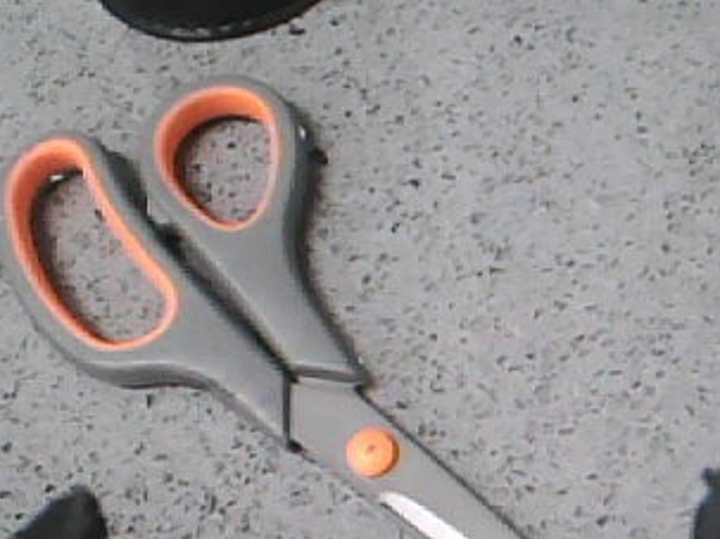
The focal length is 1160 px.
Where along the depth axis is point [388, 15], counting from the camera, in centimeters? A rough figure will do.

Roughly 31 centimeters from the viewpoint.

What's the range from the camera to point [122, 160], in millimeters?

Around 302 millimeters.

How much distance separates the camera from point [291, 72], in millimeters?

Roughly 307 millimeters.

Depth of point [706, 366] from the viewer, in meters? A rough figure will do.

0.24 meters, roughly.

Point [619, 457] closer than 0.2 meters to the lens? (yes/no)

No

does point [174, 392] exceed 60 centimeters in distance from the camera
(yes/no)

No

